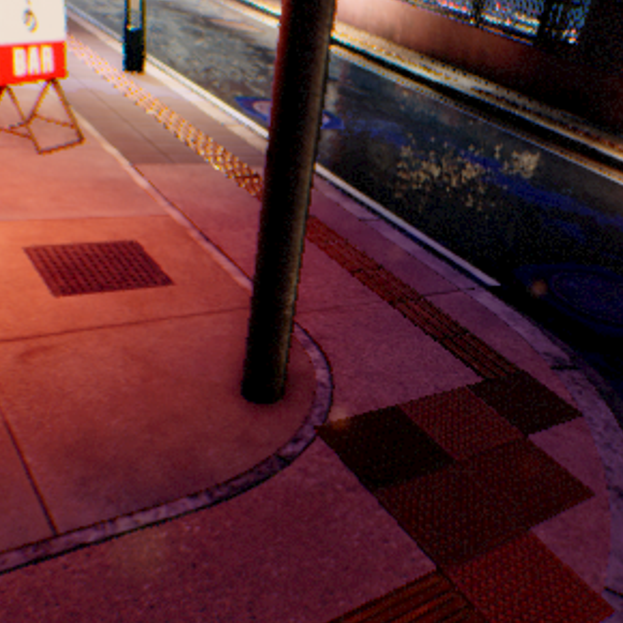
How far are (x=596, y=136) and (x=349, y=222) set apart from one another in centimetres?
833

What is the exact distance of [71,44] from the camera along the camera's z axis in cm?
1053

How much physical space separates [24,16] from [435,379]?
4.42m

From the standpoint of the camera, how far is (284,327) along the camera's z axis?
3.31 meters

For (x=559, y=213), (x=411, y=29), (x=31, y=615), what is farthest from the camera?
(x=411, y=29)

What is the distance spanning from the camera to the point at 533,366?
13.6ft

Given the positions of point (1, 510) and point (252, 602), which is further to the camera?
point (1, 510)

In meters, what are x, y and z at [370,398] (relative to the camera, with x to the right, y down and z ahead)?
(0.33, 0.46, 3.63)

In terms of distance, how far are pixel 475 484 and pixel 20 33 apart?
5067mm

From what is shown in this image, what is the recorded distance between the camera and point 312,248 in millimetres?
5339

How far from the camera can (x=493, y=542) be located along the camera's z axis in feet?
9.05

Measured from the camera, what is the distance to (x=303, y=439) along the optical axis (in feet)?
10.7

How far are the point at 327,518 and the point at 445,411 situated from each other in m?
1.05

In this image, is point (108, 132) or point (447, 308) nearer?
point (447, 308)

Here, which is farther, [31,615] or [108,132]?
[108,132]

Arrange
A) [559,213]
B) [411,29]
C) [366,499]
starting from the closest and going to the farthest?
[366,499] → [559,213] → [411,29]

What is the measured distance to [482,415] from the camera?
11.8ft

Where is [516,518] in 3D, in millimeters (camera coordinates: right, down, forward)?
(911, 923, 2898)

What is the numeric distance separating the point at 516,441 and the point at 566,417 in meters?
0.45

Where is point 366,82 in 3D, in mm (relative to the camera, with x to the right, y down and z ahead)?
(1168, -4467, 13762)

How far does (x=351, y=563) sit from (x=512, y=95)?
14.0 m

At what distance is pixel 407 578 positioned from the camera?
2.57 m

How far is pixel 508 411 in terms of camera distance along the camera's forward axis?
3.65 meters
